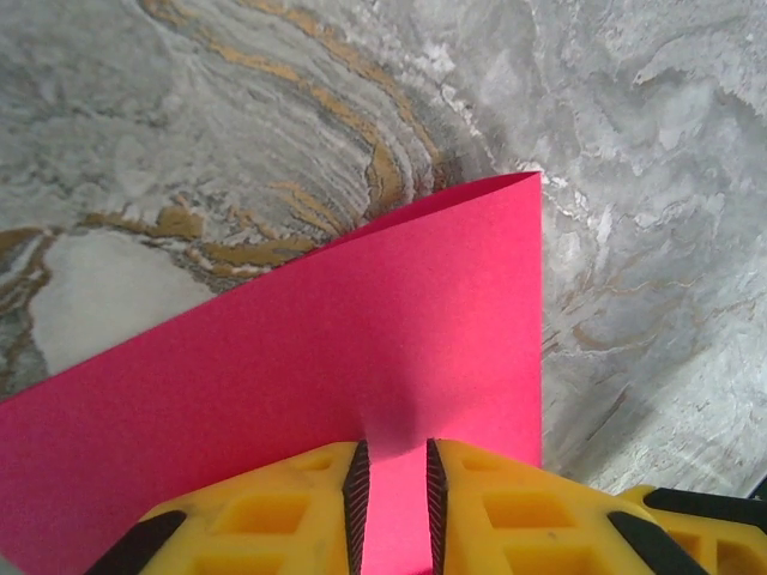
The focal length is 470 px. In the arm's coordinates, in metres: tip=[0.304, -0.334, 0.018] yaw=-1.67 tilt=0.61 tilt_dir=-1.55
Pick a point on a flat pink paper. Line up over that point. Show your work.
Flat pink paper: at (360, 347)
Spot straight below the gripper: (389, 458)
Gap right in the picture ~ -0.007 m
Gap up in the picture ~ 0.027 m
Picture right, in the arm's axes = (cos(yaw), sin(yaw)) = (cos(-1.67), sin(-1.67)) = (-0.099, -0.995)
Picture up, in the arm's axes = (-sin(yaw), cos(yaw)) = (0.995, -0.099)
Move = gap right * picture right + gap up * picture up = -0.007 * (-0.099, -0.995) + 0.027 * (0.995, -0.099) = (0.028, 0.004) m
Goal = tip + move = (0.304, -0.334) + (0.028, 0.004) = (0.332, -0.330) m
Distance to move = sqrt(0.028**2 + 0.004**2) = 0.028 m
Lined up before moving (within 0.02 m)? 0.028 >= 0.02, so no
